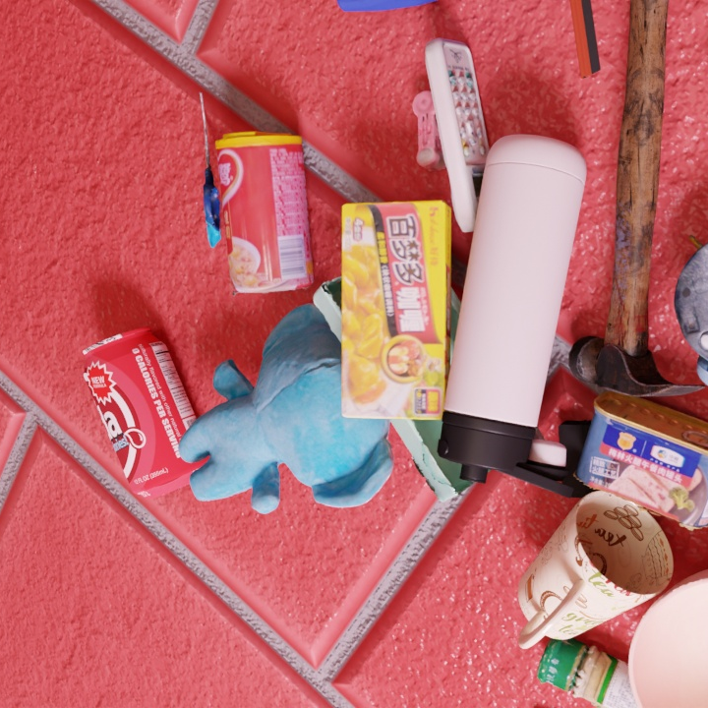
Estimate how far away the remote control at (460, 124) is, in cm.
64.1
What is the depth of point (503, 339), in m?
0.578
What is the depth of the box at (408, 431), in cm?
66.5
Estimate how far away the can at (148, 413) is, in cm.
80.5
